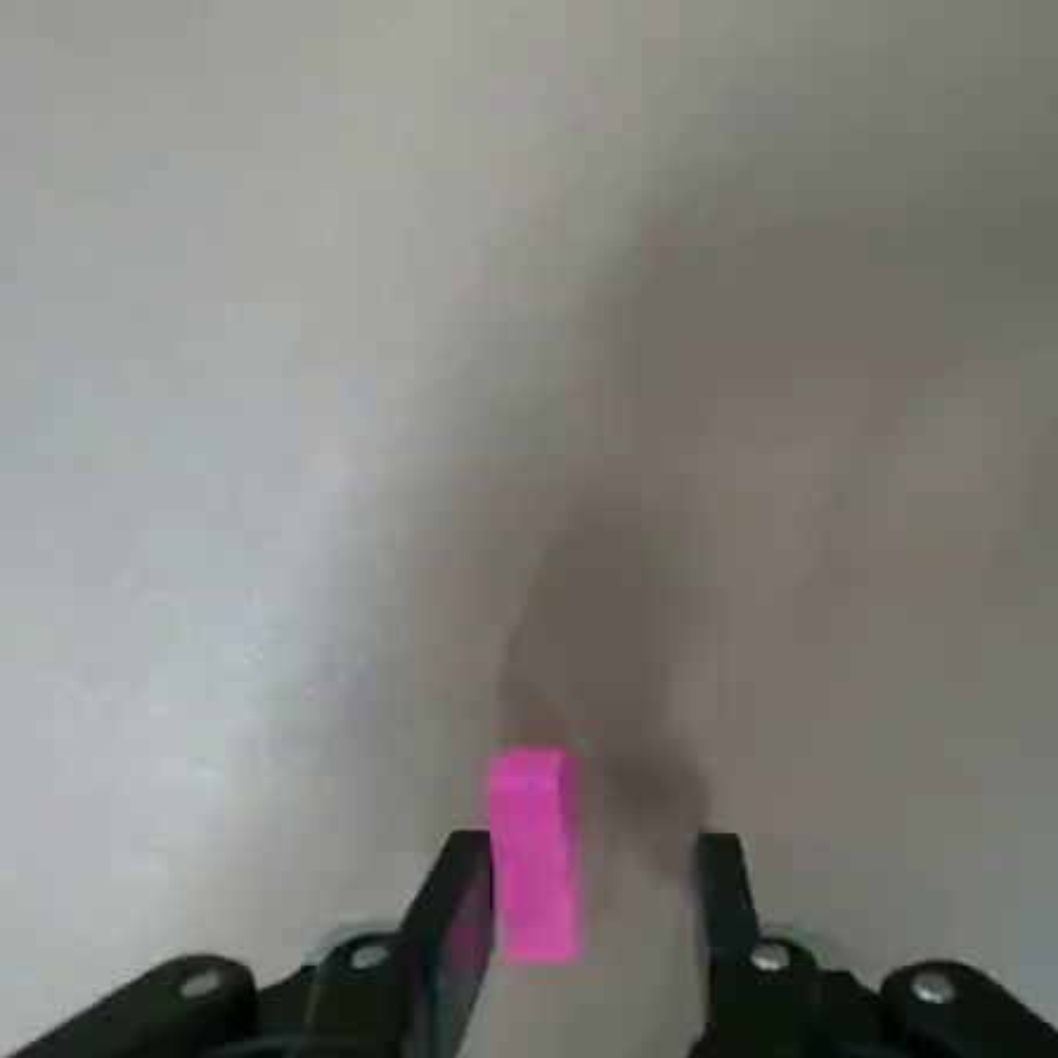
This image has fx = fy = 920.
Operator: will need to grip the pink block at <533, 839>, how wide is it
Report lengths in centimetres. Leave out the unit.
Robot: 1.3
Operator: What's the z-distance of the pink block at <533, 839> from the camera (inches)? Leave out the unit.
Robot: 5.7
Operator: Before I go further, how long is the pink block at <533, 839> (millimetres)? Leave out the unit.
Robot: 35
